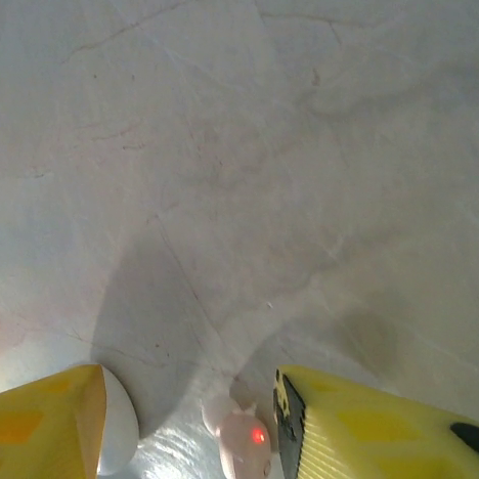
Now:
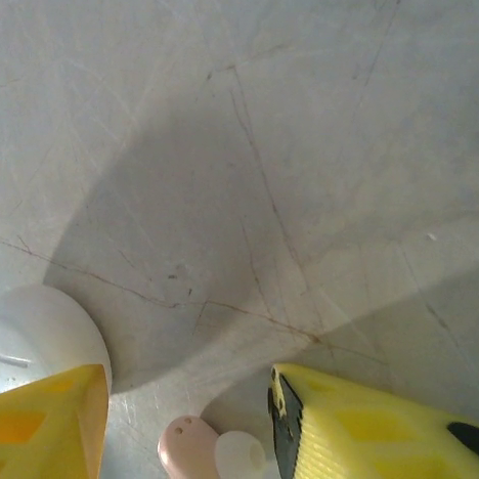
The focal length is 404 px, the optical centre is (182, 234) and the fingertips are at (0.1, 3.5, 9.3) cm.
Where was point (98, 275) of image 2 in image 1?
[119, 350]
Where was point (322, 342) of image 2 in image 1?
[240, 380]
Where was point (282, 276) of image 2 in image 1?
[210, 338]
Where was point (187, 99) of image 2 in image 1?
[140, 235]
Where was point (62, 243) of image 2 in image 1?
[96, 330]
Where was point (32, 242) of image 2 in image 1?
[80, 331]
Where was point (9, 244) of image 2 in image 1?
[68, 334]
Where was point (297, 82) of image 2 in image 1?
[187, 222]
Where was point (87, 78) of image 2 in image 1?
[91, 226]
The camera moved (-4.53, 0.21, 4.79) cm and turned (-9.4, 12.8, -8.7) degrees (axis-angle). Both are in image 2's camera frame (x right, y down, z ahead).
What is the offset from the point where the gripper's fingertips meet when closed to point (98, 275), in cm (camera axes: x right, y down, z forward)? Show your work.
Same point in image 1: (119, 350)
Lens distortion: small
Without the rotation = (119, 350) rotated by (9.4, -12.8, 8.7) degrees = (13, 268)
Parallax in x = 13 − 98 = -85 px
Pixels from centre = 13 − 182 = -169 px
Depth = (focal length × move right − pixels from centre × move ahead) / parallax = (404 × (-4.53) − (-169) × 4.79) / (-85) = (-1830.12 − (-809.51)) / (-85) = -1020.61 / (-85) = 12.0 cm
Right of the camera = (x − centre x) × depth / focal length = (98 − 182) × 12.0 / 404 = -2.5 cm
Down from the camera = (y − centre y) × depth / focal length = (275 − 234) × 12.0 / 404 = 1.2 cm
Offset = (right, down, depth) − fingertips = (-2.5, 1.2, 12.0) − (0.1, 3.5, 9.3) = (-2.6, -2.3, 2.7) cm
Would closing now pinch that exact spot? no
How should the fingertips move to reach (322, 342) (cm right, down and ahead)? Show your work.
Same point in image 1: (240, 380)
Lens distortion: small
Without the rotation = (240, 380) rotated by (9.4, -12.8, 8.7) degrees = (132, 308)
Parallax in x = 132 − 322 = -190 px
Pixels from centre = 132 − 182 = -50 px
Depth = (focal length × move right − pixels from centre × move ahead) / parallax = (404 × (-4.53) − (-50) × 4.79) / (-190) = (-1830.12 − (-239.5)) / (-190) = -1590.62 / (-190) = 8.4 cm
Right of the camera = (x − centre x) × depth / focal length = (322 − 182) × 8.4 / 404 = 2.9 cm
Down from the camera = (y − centre y) × depth / focal length = (342 − 234) × 8.4 / 404 = 2.2 cm
Offset = (right, down, depth) − fingertips = (2.9, 2.2, 8.4) − (0.1, 3.5, 9.3) = (2.8, -1.3, -0.9) cm
Would closing now pinch that exact spot? maybe
